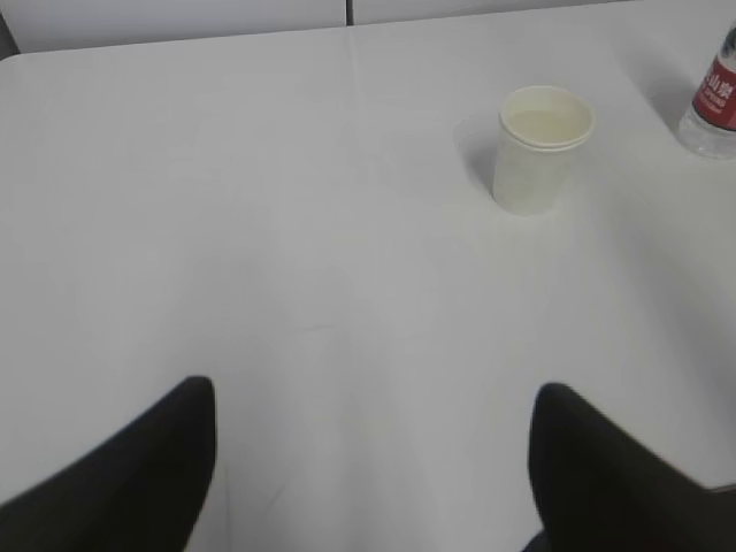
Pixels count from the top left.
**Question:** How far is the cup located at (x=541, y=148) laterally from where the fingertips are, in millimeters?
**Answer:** 121 to the right

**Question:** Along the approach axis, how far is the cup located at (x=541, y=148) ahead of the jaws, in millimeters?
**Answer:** 319

